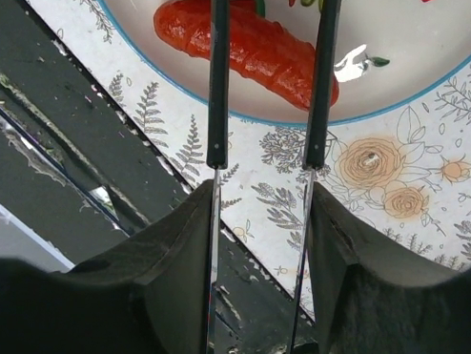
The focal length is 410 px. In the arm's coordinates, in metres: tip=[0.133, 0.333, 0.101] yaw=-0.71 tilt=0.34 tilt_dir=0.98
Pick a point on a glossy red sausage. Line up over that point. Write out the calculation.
Glossy red sausage: pixel (273, 58)
Where the gripper would land: (269, 96)
Offset right in the picture ≈ 0.003 m
Offset up in the picture ≈ 0.026 m
Picture right, in the arm's axes = (cos(yaw), sin(yaw)) = (cos(-0.71), sin(-0.71)) = (0.758, -0.652)
Picture up, in the arm's axes = (-sin(yaw), cos(yaw)) = (0.652, 0.758)
Move = offset right * picture right + offset up * picture up = 0.003 * (0.758, -0.652) + 0.026 * (0.652, 0.758) = (0.019, 0.018) m
New position = tip + move = (0.133, 0.333) + (0.019, 0.018) = (0.152, 0.351) m
Length of the move = sqrt(0.019^2 + 0.018^2) = 0.026 m
Lined up already (within 0.02 m)? 0.026 >= 0.02, so no
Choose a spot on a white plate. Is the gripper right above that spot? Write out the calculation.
White plate: pixel (430, 35)
Where the gripper would land: (269, 96)
Offset right in the picture ≈ 0.079 m
Offset up in the picture ≈ 0.029 m
Picture right, in the arm's axes = (cos(yaw), sin(yaw)) = (cos(-0.71), sin(-0.71)) = (0.758, -0.652)
Picture up, in the arm's axes = (-sin(yaw), cos(yaw)) = (0.652, 0.758)
Move = offset right * picture right + offset up * picture up = 0.079 * (0.758, -0.652) + 0.029 * (0.652, 0.758) = (0.079, -0.030) m
New position = tip + move = (0.133, 0.333) + (0.079, -0.030) = (0.212, 0.303) m
Length of the move = sqrt(0.079^2 + (-0.030)^2) = 0.085 m
Lined up (within 0.02 m)? 0.085 >= 0.02, so no
